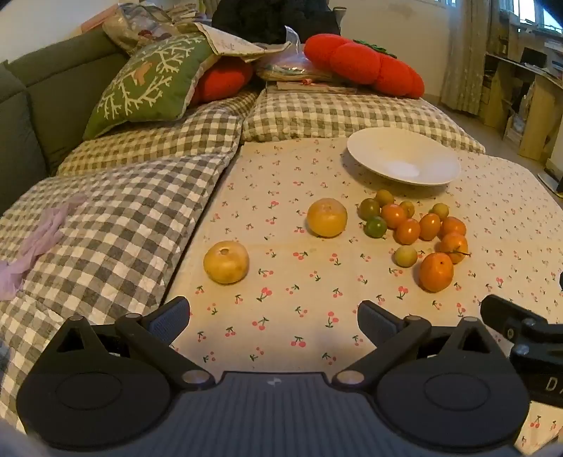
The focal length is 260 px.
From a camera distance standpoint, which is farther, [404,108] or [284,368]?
[404,108]

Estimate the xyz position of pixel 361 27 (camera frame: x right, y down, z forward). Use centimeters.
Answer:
(77.0, -186.0, 162.7)

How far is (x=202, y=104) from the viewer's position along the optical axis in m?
0.61

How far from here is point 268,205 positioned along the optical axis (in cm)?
38.5

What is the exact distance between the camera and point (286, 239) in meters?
0.33

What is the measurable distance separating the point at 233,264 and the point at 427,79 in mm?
2637

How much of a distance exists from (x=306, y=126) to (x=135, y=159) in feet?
1.23

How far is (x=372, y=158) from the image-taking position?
1.405 ft

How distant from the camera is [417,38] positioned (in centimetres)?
154.7

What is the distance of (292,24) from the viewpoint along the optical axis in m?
0.90

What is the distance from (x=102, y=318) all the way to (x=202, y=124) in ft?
1.36

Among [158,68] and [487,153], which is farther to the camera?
[487,153]

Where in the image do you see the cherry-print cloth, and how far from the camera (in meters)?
[316, 309], 0.257 meters

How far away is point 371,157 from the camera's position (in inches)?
16.89

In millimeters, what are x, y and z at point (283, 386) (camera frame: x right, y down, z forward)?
(2, 36, 57)

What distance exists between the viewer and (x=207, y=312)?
0.870ft

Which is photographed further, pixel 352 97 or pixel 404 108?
pixel 352 97

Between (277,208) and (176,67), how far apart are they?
0.41 metres
